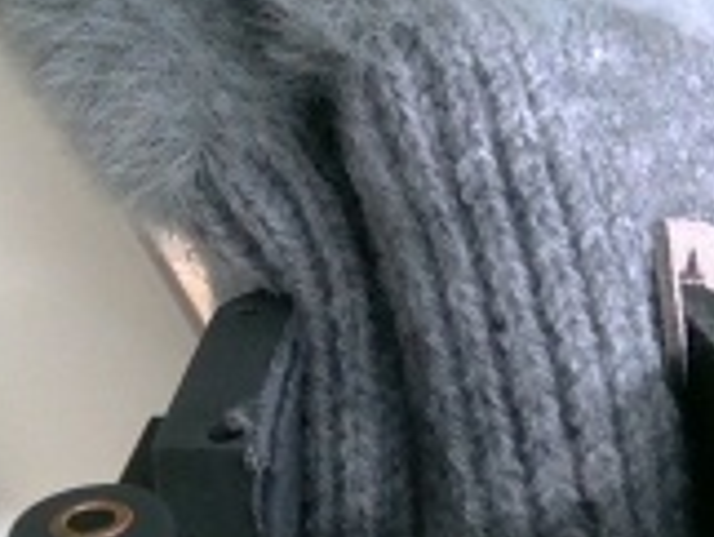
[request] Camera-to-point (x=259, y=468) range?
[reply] 7.4 centimetres.
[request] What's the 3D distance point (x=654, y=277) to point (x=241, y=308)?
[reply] 4.0 centimetres.
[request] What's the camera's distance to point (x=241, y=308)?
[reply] 9.4 centimetres.
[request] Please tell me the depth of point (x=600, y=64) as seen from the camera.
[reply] 9.6 centimetres.
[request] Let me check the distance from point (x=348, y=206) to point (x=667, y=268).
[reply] 3.1 centimetres.
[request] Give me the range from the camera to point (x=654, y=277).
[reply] 9.0 centimetres.
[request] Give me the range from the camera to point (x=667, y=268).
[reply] 9.0 centimetres.
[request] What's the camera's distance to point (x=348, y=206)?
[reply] 9.5 centimetres.
